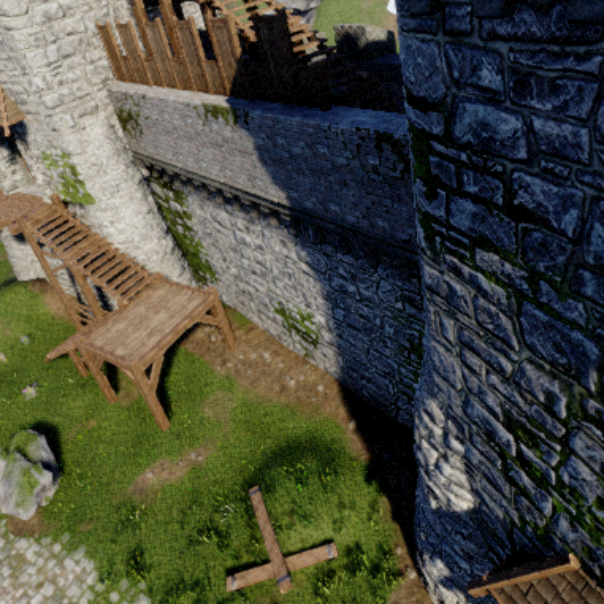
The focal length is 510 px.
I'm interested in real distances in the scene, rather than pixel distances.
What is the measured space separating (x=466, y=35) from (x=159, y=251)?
18.2 m

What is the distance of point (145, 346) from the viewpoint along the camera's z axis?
57.2 feet

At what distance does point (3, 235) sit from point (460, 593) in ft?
82.7

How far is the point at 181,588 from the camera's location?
14.6 metres

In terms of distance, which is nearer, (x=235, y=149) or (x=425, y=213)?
(x=425, y=213)

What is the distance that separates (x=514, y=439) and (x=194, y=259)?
57.7 ft

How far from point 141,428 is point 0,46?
14396mm

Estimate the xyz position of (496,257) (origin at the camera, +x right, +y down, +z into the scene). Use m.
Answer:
(2.39, -0.58, 6.22)

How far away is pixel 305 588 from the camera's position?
14.0 m

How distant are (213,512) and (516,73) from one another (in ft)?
49.2

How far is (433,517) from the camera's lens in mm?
11850

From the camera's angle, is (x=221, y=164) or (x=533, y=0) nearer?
(x=533, y=0)

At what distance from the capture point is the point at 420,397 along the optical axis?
10.5 metres

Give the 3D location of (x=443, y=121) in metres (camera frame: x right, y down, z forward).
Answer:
(1.70, -2.19, 5.89)

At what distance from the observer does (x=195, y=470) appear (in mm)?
16951

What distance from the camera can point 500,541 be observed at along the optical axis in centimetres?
1007

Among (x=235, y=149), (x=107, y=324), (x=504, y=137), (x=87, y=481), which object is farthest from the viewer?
(x=107, y=324)

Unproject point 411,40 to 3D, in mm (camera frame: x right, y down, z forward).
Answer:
(1306, -3127, 5693)

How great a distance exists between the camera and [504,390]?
748 cm

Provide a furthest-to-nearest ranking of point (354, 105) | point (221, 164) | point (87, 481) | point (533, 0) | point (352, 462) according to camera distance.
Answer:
point (87, 481) > point (352, 462) > point (221, 164) > point (354, 105) > point (533, 0)

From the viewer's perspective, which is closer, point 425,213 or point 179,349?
point 425,213

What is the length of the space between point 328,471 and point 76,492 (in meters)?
8.46

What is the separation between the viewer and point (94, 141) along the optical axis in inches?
731
